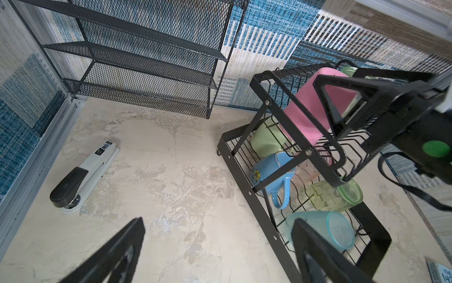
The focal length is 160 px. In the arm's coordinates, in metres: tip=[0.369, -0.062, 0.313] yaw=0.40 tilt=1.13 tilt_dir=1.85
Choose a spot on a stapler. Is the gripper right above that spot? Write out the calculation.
Stapler: pixel (83, 176)
Spot straight below the gripper: (181, 253)
Error right in the picture ≈ -0.207 m
Error up in the picture ≈ 0.112 m
Picture right, in the arm's axes = (cos(yaw), sin(yaw)) = (cos(0.40), sin(0.40)) = (0.921, 0.389)
Picture up, in the arm's axes = (-sin(yaw), cos(yaw)) = (-0.389, 0.921)
Move = error right × picture right + error up × picture up = -0.207 × (0.921, 0.389) + 0.112 × (-0.389, 0.921) = (-0.234, 0.023) m
Target = tip + move = (0.369, -0.062) + (-0.234, 0.023) = (0.135, -0.039) m
Length of the move = √((-0.234)² + 0.023²) = 0.235 m
Lined up (within 0.02 m)? 0.235 ≥ 0.02, so no
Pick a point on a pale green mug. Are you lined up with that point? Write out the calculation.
Pale green mug: pixel (266, 140)
Spot straight below the gripper: (181, 253)
Error right in the picture ≈ 0.192 m
Error up in the picture ≈ 0.238 m
Picture right, in the arm's axes = (cos(yaw), sin(yaw)) = (cos(0.40), sin(0.40)) = (0.921, 0.389)
Picture up, in the arm's axes = (-sin(yaw), cos(yaw)) = (-0.389, 0.921)
Move = error right × picture right + error up × picture up = 0.192 × (0.921, 0.389) + 0.238 × (-0.389, 0.921) = (0.084, 0.294) m
Target = tip + move = (0.369, -0.062) + (0.084, 0.294) = (0.453, 0.232) m
Length of the move = √(0.084² + 0.294²) = 0.306 m
Lined up (within 0.02 m)? 0.306 ≥ 0.02, so no
